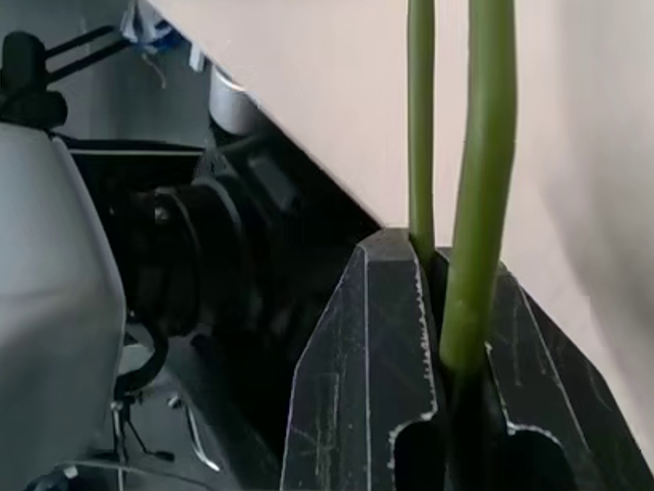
The distance from the camera to the spot at 255,194 is 34cm.
Seen from the camera, of the spot at 342,43 and the spot at 59,445 the further one is the spot at 59,445.
Comparing the spot at 358,352 with the spot at 178,211, the object at greater depth is the spot at 178,211.
Ranking the spot at 143,309 and the spot at 312,98 by depth, the farther comes out as the spot at 143,309.
The vector from the spot at 312,98 to the spot at 143,309 has a length of 16cm.
distance from the spot at 358,352 to the spot at 178,211 is roughly 27cm
The real-world distance between the spot at 59,445 and the spot at 342,43 is approximately 21cm.
